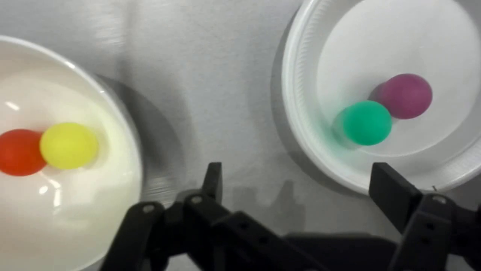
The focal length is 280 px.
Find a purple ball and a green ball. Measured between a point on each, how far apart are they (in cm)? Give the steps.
Purple ball: pixel (406, 96), depth: about 21.9 cm
Green ball: pixel (367, 123), depth: about 22.0 cm
Difference across the image: about 3.7 cm
Depth difference = 22.0 - 21.9 = 0.1 cm
Straight-line distance = sqrt(difference across the image^2 + depth difference^2) = sqrt(3.7^2 + 0.1^2) = 3.7 cm
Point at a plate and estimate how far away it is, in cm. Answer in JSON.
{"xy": [349, 49], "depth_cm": 24.5}
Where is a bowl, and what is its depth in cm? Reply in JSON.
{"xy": [86, 210], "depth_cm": 25.5}
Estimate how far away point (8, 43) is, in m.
0.176
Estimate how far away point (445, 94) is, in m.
0.254
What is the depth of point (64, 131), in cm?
21.9
